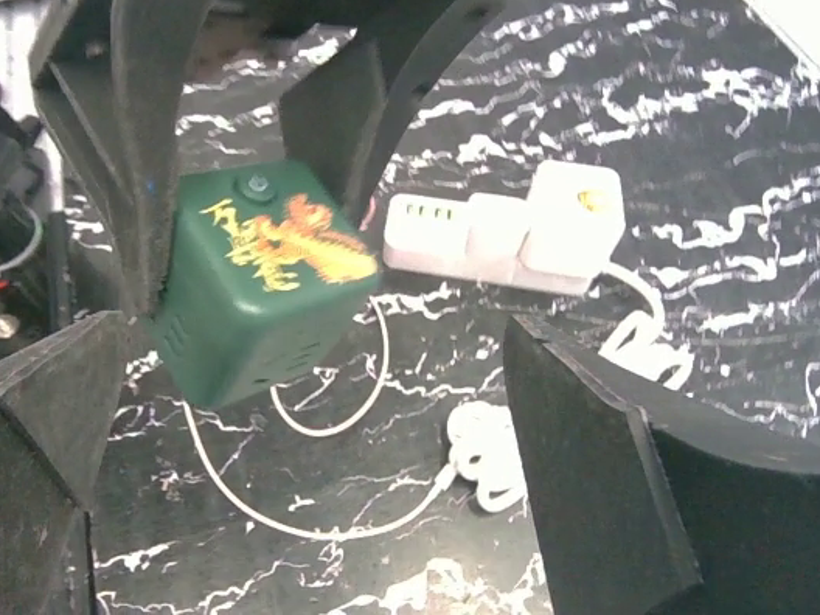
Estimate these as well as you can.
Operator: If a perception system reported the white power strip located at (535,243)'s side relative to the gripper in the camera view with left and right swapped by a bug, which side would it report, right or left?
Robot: left
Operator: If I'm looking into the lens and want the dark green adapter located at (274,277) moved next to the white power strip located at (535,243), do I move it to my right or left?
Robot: left
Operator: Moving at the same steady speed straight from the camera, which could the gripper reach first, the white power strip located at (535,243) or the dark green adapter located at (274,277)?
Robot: the dark green adapter
